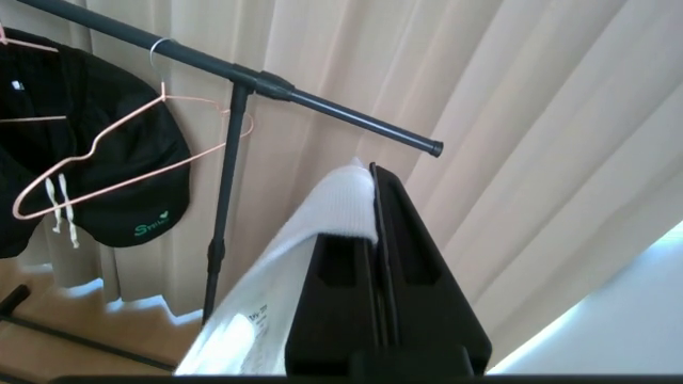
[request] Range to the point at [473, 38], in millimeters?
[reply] 626
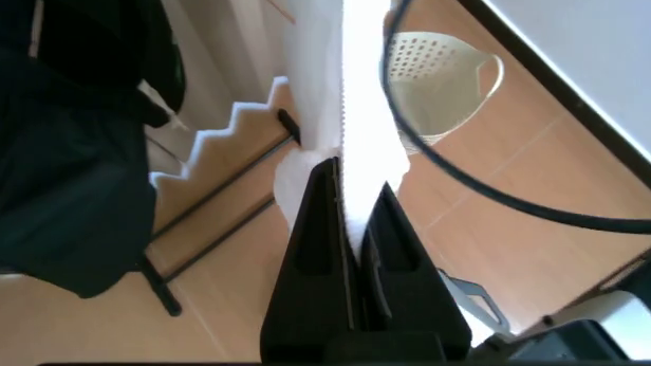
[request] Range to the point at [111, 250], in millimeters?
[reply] 557
